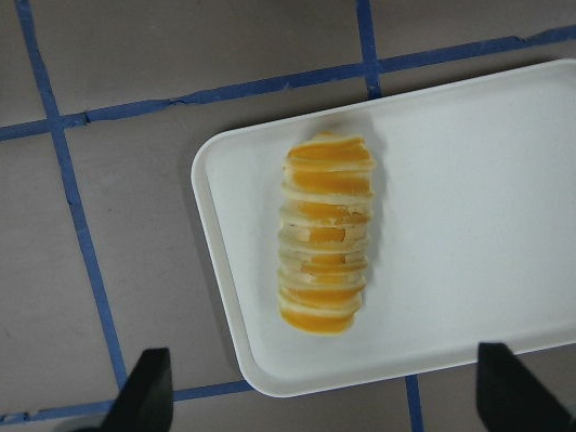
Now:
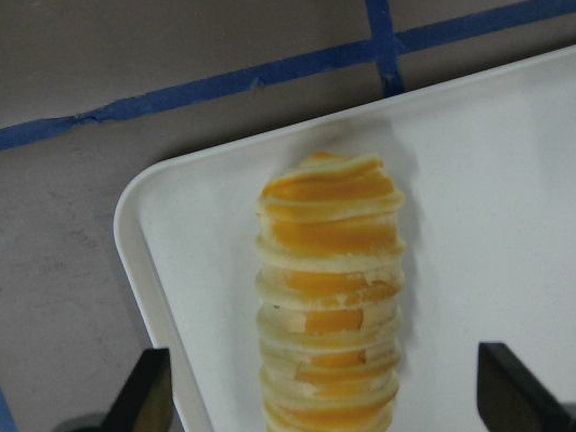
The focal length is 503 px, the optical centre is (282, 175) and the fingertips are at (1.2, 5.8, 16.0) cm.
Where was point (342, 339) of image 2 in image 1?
[331, 246]
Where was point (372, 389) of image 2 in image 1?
[349, 281]
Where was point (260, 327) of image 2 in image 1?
[280, 240]
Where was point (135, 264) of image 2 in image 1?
[202, 197]
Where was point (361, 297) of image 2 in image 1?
[344, 220]
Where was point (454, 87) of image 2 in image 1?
[413, 96]
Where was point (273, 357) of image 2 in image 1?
[287, 258]
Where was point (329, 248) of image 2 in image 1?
[327, 188]
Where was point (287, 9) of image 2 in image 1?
[310, 41]
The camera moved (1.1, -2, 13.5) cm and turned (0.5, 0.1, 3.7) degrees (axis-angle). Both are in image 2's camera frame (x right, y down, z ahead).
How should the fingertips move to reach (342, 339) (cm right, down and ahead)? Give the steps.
Match in image 1: (331, 246)
Lens distortion: small
Corrected for the turn = (331, 246) rotated by (-0.5, -0.1, -3.7) degrees = (335, 247)
Disparity in y = 247 − 339 = -92 px
Pixels from centre = 247 − 175 = 72 px
Depth = (focal length × move down − pixels from centre × move ahead) ÷ disparity = (503 × (-2) − 72 × 13.5) ÷ (-92) = (-1006 − 972) ÷ (-92) = -1978 ÷ (-92) = 21.5 cm
Right of the camera = (x − centre x) × depth ÷ focal length = (342 − 282) × 21.5 ÷ 503 = 2.6 cm
Down from the camera = (y − centre y) × depth ÷ focal length = (339 − 175) × 21.5 ÷ 503 = 7.0 cm
Offset = (right, down, depth) − fingertips = (2.6, 7.0, 21.5) − (1.2, 5.8, 16.0) = (1.4, 1.2, 5.5) cm
Between the fingers? no
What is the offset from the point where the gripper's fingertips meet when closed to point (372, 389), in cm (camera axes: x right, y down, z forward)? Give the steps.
Match in image 1: (349, 281)
Lens distortion: small
Corrected for the turn = (349, 281) rotated by (-0.5, -0.1, -3.7) degrees = (355, 281)
Disparity in y = 281 − 389 = -108 px
Pixels from centre = 281 − 175 = 106 px
Depth = (focal length × move down − pixels from centre × move ahead) ÷ disparity = (503 × (-2) − 106 × 13.5) ÷ (-108) = (-1006 − 1431) ÷ (-108) = -2437 ÷ (-108) = 22.6 cm
Right of the camera = (x − centre x) × depth ÷ focal length = (372 − 282) × 22.6 ÷ 503 = 4.0 cm
Down from the camera = (y − centre y) × depth ÷ focal length = (389 − 175) × 22.6 ÷ 503 = 9.6 cm
Offset = (right, down, depth) − fingertips = (4.0, 9.6, 22.6) − (1.2, 5.8, 16.0) = (2.8, 3.8, 6.6) cm
Between the fingers? no
